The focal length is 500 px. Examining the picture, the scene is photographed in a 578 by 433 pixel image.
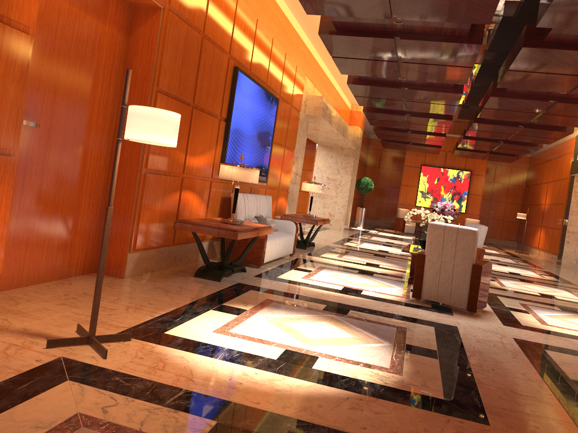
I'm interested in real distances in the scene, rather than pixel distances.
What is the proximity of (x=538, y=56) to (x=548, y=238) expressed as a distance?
11.9 metres

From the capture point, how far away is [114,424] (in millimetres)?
2112

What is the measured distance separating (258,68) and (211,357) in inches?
207

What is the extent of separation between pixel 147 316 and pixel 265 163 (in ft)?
15.8

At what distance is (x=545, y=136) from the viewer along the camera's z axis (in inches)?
482

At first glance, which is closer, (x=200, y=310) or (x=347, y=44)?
(x=200, y=310)

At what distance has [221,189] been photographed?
6.77 m

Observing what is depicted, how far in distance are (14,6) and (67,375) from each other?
7.35ft

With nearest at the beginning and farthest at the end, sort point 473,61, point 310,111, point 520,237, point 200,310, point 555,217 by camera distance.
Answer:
point 200,310
point 473,61
point 310,111
point 555,217
point 520,237

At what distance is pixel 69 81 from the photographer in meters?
4.20

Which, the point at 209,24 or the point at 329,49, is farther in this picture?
the point at 329,49

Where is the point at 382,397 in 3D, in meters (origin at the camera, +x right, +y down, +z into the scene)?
(0.53, 1.14, 2.83)

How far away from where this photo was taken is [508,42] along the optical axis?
866cm

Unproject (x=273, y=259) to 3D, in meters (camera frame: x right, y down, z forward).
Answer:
(-0.22, 0.88, 7.05)

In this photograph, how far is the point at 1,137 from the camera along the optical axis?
3158mm

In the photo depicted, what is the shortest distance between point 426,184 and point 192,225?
659 inches

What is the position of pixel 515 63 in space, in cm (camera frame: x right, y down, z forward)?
(317, -185, 699)

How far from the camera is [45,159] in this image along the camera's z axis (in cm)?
406

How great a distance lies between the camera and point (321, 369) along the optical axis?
10.3 feet

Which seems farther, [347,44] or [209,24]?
[347,44]

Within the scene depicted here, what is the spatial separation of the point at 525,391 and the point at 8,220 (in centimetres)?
361

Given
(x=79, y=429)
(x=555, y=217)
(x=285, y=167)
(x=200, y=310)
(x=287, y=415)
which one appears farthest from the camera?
(x=555, y=217)

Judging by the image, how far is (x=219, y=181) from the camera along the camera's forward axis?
22.1 ft
